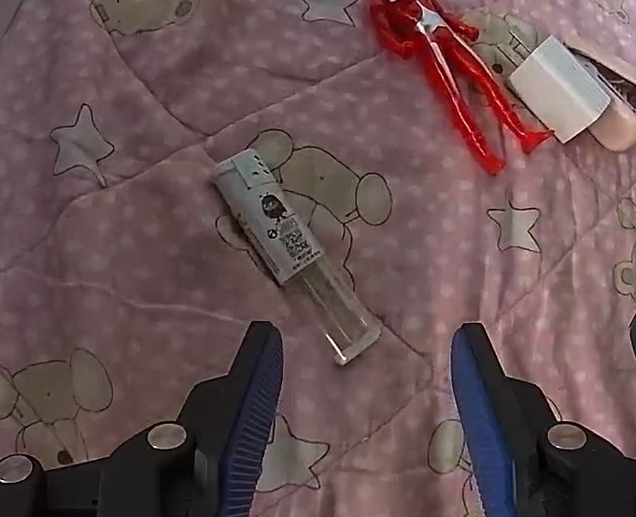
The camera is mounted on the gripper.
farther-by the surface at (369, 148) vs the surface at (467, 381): 9.8 cm.
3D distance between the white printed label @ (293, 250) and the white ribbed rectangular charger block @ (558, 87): 13.8 cm.
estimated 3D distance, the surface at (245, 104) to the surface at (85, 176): 6.7 cm.
